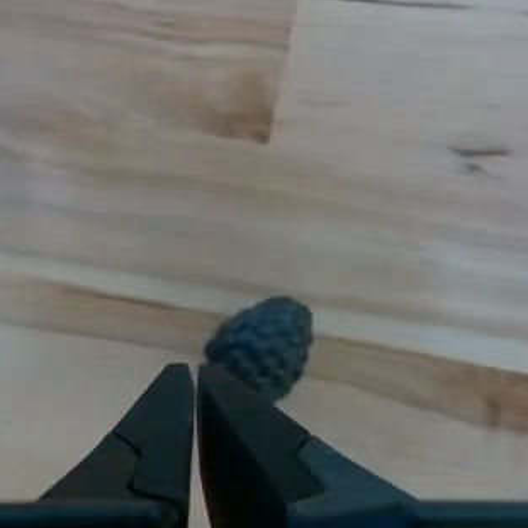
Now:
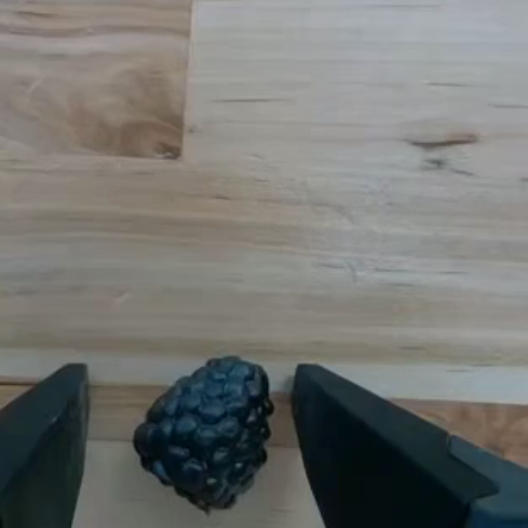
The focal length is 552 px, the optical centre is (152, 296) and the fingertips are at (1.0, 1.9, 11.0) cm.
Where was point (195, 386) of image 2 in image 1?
[255, 318]
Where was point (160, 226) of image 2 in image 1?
[246, 193]
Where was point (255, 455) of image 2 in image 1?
[295, 369]
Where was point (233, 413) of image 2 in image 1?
[281, 332]
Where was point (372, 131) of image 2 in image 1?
[423, 138]
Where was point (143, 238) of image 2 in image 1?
[232, 200]
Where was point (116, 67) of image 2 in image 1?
[227, 69]
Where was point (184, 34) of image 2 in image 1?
[282, 49]
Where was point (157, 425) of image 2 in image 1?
[223, 338]
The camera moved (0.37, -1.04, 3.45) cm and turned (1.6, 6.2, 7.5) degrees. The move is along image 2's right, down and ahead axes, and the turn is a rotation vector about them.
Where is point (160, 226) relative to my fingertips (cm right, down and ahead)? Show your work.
Match in image 1: (246, 193)
Lens distortion: small
With the camera's turn undone = (246, 193) rotated by (-1.6, -6.2, -7.5) degrees = (172, 203)
Shift in y = 203 − 226 = -23 px
Pixels from centre = 203 − 296 = -93 px
Depth = (focal length × move down − pixels from centre × move ahead) ÷ shift = (552 × (-1.04) − (-93) × 3.45) ÷ (-23) = (-574.08 − (-320.85)) ÷ (-23) = -253.23 ÷ (-23) = 11.0 cm
Right of the camera = (x − centre x) × depth ÷ focal length = (160 − 152) × 11.0 ÷ 552 = 0.2 cm
Down from the camera = (y − centre y) × depth ÷ focal length = (226 − 296) × 11.0 ÷ 552 = -1.4 cm
From the fingertips = (right, down, depth) − fingertips = (0.2, -1.4, 11.0) − (1.0, 1.9, 11.0) = (-0.8, -3.3, 0.0) cm
Between the fingers? no
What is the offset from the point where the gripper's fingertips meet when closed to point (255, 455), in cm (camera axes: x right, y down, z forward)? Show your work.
Match in image 1: (295, 369)
Lens distortion: small
With the camera's turn undone = (295, 369) rotated by (-1.6, -6.2, -7.5) degrees = (242, 368)
Shift in y = 368 − 455 = -87 px
Pixels from centre = 368 − 296 = 72 px
Depth = (focal length × move down − pixels from centre × move ahead) ÷ shift = (552 × (-1.04) − 72 × 3.45) ÷ (-87) = (-574.08 − 248.4) ÷ (-87) = -822.48 ÷ (-87) = 9.5 cm
Right of the camera = (x − centre x) × depth ÷ focal length = (255 − 152) × 9.5 ÷ 552 = 1.8 cm
Down from the camera = (y − centre y) × depth ÷ focal length = (455 − 296) × 9.5 ÷ 552 = 2.7 cm
From the fingertips = (right, down, depth) − fingertips = (1.8, 2.7, 9.5) − (1.0, 1.9, 11.0) = (0.8, 0.8, -1.5) cm
Between the fingers? yes
